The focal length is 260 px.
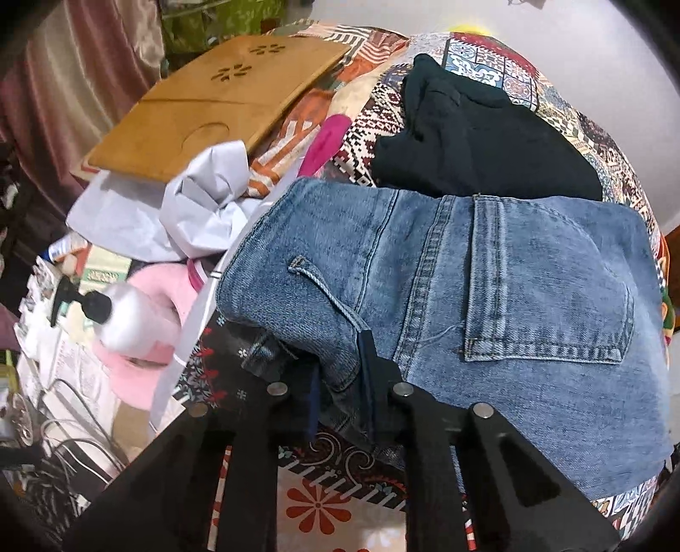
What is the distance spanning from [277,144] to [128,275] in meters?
0.29

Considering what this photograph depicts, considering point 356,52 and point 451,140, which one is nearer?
point 451,140

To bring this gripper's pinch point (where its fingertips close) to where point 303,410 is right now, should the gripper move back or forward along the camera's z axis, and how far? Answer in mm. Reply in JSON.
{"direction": "back", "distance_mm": 64}

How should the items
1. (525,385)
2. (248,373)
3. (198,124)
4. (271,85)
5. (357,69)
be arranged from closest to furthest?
(525,385) → (248,373) → (198,124) → (271,85) → (357,69)

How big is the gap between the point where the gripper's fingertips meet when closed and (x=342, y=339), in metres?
0.03

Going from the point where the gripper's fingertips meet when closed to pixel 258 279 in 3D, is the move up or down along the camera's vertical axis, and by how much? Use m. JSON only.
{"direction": "up", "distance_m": 0.032}

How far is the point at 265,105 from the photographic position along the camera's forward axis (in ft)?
1.00

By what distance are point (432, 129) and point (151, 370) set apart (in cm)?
41.9

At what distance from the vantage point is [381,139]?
24.9 centimetres

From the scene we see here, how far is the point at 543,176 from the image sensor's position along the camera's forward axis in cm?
19.6

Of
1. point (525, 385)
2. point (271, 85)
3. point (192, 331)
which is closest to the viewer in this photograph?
point (525, 385)

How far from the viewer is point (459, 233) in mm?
139

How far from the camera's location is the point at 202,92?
0.31 m

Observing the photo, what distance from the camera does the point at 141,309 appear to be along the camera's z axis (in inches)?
7.45

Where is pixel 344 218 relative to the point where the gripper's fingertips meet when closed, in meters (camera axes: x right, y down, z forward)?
(0.003, -0.070, 0.033)

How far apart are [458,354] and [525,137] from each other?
0.997ft

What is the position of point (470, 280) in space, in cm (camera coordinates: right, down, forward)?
(6.3, 0.3, 11.7)

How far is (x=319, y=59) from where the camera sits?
0.39 meters

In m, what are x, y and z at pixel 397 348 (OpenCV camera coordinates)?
(0.025, 0.033, 0.113)

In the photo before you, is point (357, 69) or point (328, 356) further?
point (357, 69)

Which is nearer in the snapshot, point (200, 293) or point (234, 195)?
point (200, 293)

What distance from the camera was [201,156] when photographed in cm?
21.6

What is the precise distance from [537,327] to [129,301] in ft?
0.96

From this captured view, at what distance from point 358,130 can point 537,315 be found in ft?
0.78

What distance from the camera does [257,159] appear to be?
312mm

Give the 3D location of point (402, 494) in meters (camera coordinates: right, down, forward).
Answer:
(0.033, 0.120, 0.102)
